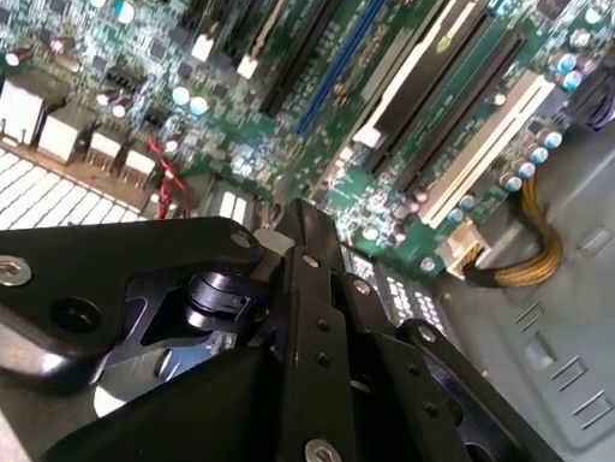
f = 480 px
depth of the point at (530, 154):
24 centimetres
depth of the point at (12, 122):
20 centimetres
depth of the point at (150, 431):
6 centimetres
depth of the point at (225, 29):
21 centimetres
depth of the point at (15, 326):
6 centimetres
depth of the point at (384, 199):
26 centimetres
